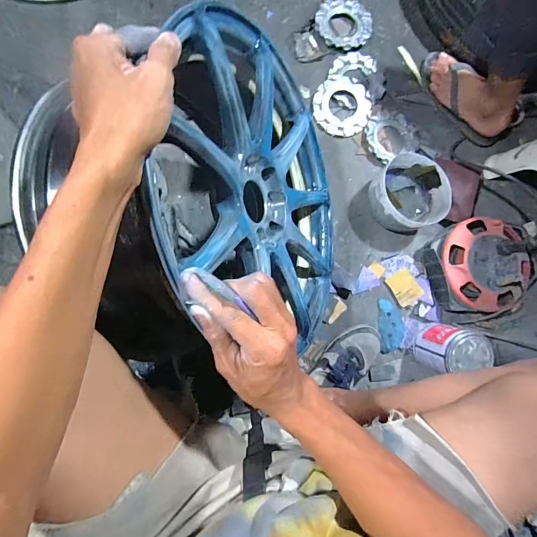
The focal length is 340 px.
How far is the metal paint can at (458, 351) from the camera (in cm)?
72.0
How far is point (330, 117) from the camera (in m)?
0.796
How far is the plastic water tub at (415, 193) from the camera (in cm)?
76.3
